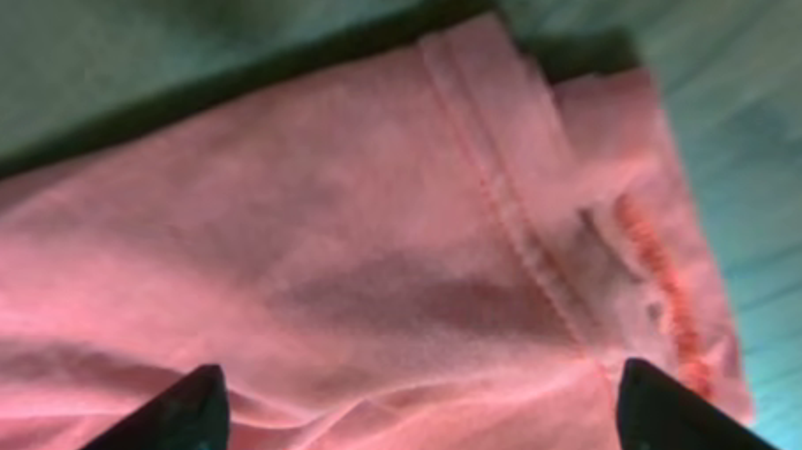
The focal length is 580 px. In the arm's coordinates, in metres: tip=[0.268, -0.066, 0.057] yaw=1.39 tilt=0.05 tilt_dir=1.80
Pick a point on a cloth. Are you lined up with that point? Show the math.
Cloth: pixel (398, 237)
Going straight down, the gripper lands at: (409, 236)
Error right in the image: about -0.003 m
Error up in the image: about 0.000 m
Image right, in the arm's axes = (cos(yaw), sin(yaw)) = (cos(1.39), sin(1.39)) = (0.180, 0.984)
Image up, in the arm's axes = (-sin(yaw), cos(yaw)) = (-0.984, 0.180)
Move = error right * image right + error up * image up = -0.003 * (0.180, 0.984) + 0.000 * (-0.984, 0.180) = (-0.001, -0.003) m
Target = tip + move = (0.268, -0.066) + (-0.001, -0.003) = (0.267, -0.069) m
Length of the move = sqrt((-0.001)^2 + (-0.003)^2) = 0.003 m
Lined up (within 0.02 m)? 0.003 < 0.02, so yes
